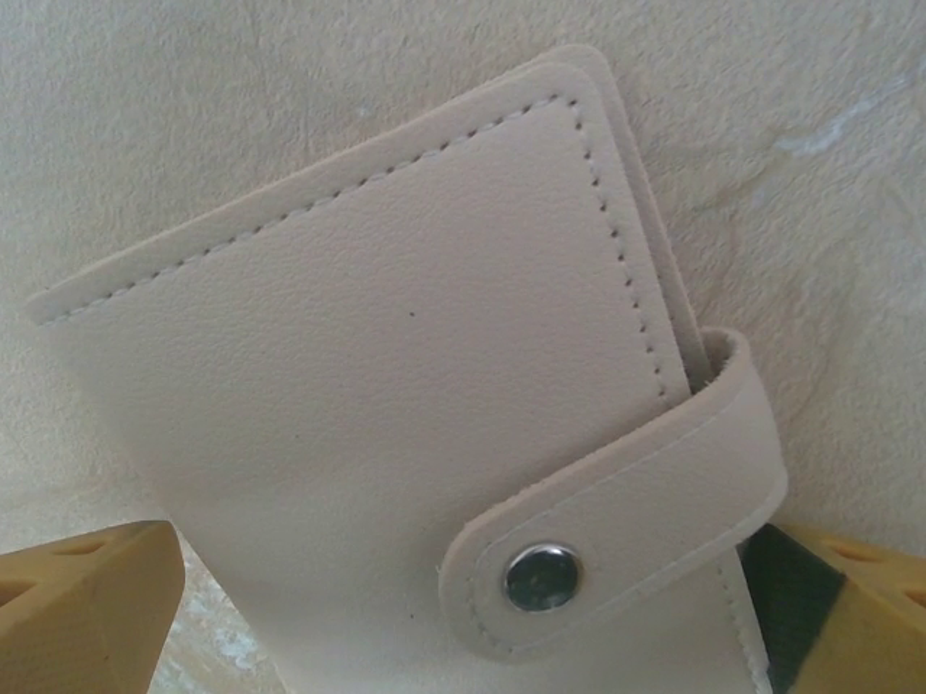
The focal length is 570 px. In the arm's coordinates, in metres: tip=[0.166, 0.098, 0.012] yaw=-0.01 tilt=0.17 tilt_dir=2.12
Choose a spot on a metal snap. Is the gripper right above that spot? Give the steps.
Metal snap: pixel (544, 574)
Where the gripper would land: (463, 548)
Gap right in the image ≈ 0.012 m
Gap up in the image ≈ 0.012 m, after correcting for the viewing angle (in raw pixels, the point is below the landing spot)
Image right, in the arm's axes = (cos(yaw), sin(yaw)) = (cos(-0.01), sin(-0.01)) = (1.000, -0.010)
Image up, in the arm's axes = (-sin(yaw), cos(yaw)) = (0.010, 1.000)
Move = gap right × image right + gap up × image up = 0.012 × (1.000, -0.010) + 0.012 × (0.010, 1.000) = (0.012, 0.012) m
Goal = tip + move = (0.166, 0.098) + (0.012, 0.012) = (0.178, 0.110) m
Length of the move = √(0.012² + 0.012²) = 0.017 m
Lined up (within 0.02 m)? 0.017 < 0.02, so yes
